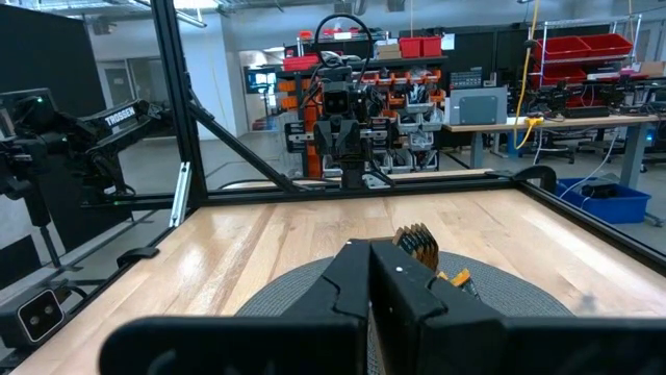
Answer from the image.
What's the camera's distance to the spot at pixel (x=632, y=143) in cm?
218 centimetres
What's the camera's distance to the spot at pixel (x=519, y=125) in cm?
184 centimetres
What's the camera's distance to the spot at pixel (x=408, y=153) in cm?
179 centimetres
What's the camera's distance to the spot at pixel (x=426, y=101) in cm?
172 centimetres
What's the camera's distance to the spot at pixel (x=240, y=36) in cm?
432 centimetres
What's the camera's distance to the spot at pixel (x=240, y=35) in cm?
431 centimetres
